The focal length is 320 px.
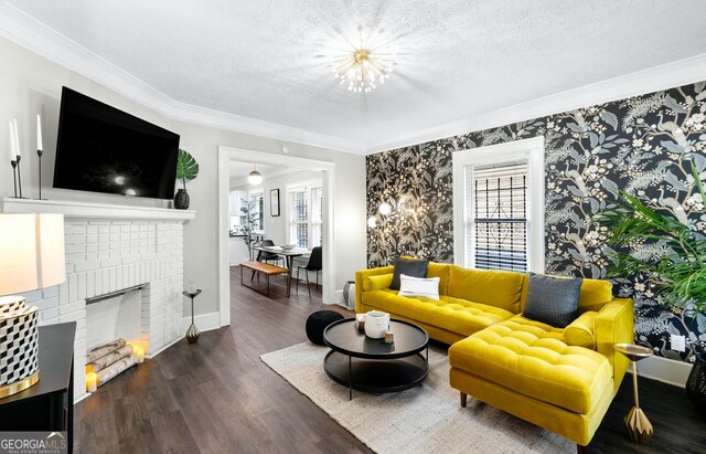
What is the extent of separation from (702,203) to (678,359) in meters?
1.32

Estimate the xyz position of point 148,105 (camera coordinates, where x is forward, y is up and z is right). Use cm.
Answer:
(323, 124, -210)

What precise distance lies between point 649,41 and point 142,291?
482 cm

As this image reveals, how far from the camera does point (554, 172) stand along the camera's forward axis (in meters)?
3.40

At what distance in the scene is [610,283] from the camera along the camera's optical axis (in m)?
2.91

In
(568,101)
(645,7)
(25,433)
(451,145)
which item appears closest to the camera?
(25,433)

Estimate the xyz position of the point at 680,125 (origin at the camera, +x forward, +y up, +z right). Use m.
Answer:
(2.69, 0.86, 2.79)

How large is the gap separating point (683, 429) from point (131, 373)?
421cm

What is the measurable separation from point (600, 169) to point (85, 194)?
15.4 ft

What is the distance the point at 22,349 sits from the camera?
1.15 meters

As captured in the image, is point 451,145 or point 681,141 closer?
point 681,141

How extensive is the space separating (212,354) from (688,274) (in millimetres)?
4165

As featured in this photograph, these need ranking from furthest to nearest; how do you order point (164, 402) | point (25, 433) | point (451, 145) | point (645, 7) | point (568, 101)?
point (451, 145), point (568, 101), point (164, 402), point (645, 7), point (25, 433)

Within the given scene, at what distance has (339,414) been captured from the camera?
7.30 ft

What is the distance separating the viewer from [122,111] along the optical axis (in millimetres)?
2871

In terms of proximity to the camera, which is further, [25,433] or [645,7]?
[645,7]

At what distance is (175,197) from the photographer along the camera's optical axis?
3486 millimetres

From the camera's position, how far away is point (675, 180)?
271 cm

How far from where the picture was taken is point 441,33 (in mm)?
2219

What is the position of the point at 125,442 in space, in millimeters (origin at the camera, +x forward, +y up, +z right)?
(1953, -1330, -1409)

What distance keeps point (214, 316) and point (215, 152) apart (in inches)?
79.9

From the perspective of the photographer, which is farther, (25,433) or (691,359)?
(691,359)

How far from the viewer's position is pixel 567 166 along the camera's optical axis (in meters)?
3.30
